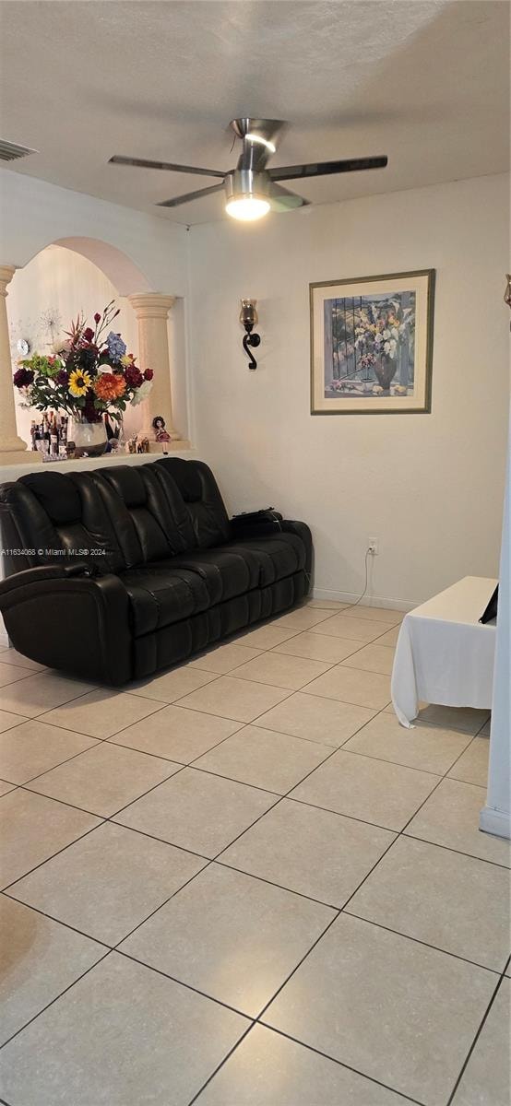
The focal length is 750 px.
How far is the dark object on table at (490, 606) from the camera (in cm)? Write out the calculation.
Opposite edges: (498, 585), (479, 622)
True size ~ 17.2 cm
Apparent size = sqrt((498 - 479)**2 + (622 - 585)**2) = 42 px
Depth = focal length * true size / apparent size = 750 * 17.2 / 42 = 307.1 cm
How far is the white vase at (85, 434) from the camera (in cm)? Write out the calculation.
Opposite edges: (67, 436), (107, 436)
True size ~ 25.3 cm
Apparent size = 107 - 67 = 40 px
Depth = focal length * true size / apparent size = 750 * 25.3 / 40 = 474.4 cm
